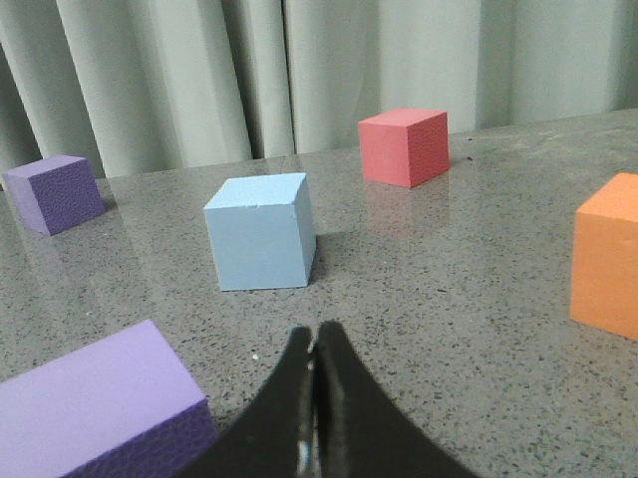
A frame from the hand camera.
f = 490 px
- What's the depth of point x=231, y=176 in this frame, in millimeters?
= 575
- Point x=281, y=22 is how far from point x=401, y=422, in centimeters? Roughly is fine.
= 58
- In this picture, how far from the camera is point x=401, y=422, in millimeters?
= 75
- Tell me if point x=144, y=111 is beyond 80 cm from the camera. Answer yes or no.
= No
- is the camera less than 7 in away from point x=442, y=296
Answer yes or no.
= No
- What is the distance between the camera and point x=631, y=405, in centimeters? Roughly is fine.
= 20
